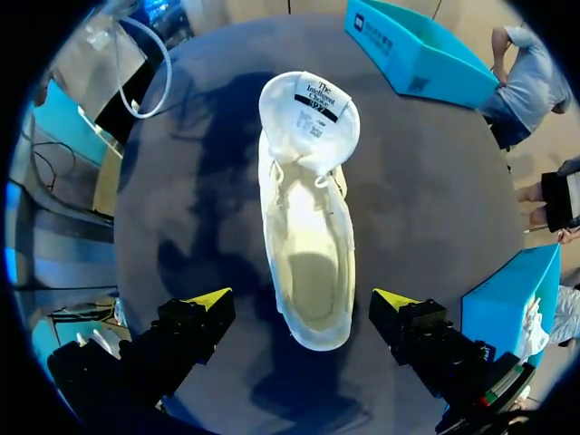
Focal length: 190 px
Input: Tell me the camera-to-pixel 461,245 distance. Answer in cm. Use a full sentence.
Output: Looking through the camera, pixel 461,245 is about 24.2 cm away.
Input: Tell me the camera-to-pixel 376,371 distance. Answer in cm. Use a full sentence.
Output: Looking through the camera, pixel 376,371 is about 21.2 cm away.
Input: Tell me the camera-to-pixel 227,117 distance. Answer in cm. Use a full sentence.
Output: Looking through the camera, pixel 227,117 is about 28.7 cm away.
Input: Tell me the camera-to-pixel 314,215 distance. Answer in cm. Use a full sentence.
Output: Looking through the camera, pixel 314,215 is about 24.1 cm away.
